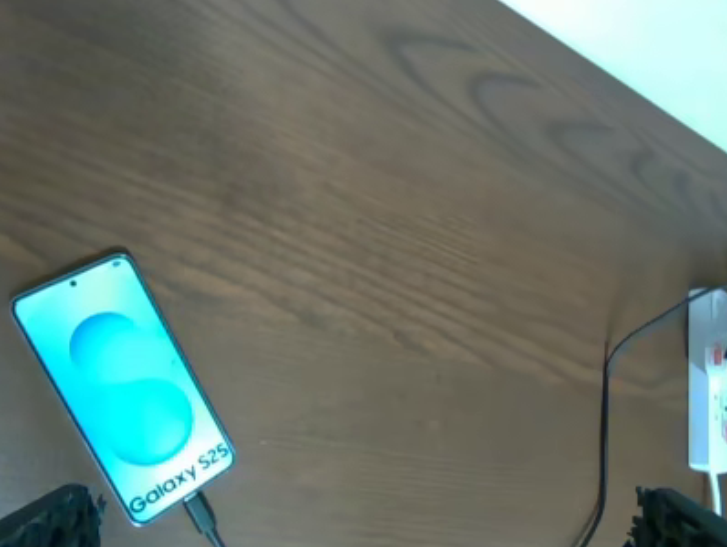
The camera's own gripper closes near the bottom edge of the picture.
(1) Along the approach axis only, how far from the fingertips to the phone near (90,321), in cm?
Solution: 22.5
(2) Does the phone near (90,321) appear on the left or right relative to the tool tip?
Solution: left
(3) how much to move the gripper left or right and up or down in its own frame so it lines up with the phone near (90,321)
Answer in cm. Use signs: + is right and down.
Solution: -15.4, 7.8
